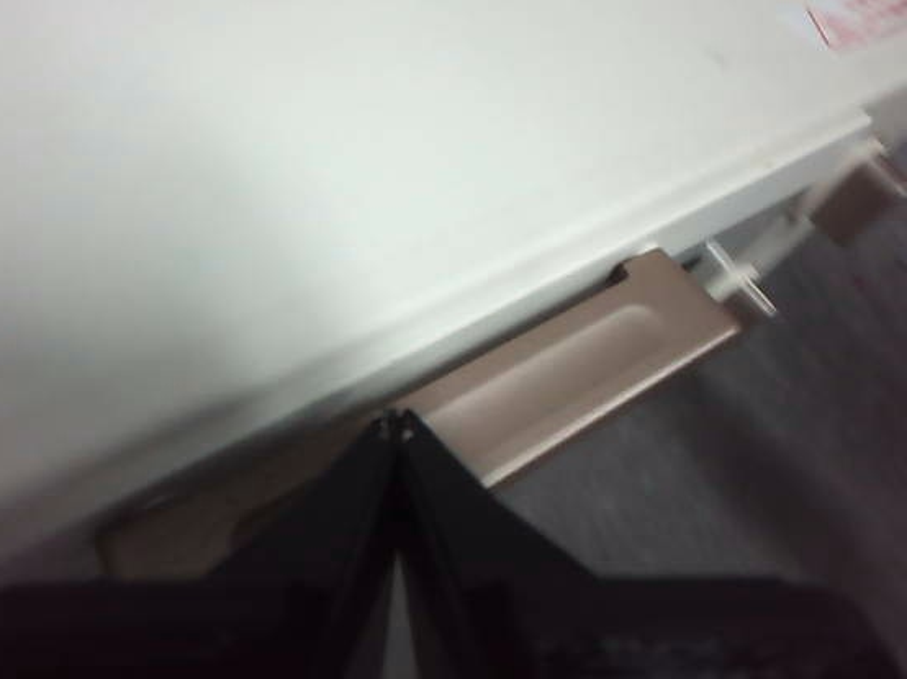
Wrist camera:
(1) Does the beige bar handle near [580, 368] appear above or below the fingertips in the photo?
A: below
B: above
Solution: B: above
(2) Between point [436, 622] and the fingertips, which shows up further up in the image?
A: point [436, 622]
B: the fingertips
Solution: B: the fingertips
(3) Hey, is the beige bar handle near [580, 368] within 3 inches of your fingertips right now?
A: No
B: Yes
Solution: B: Yes
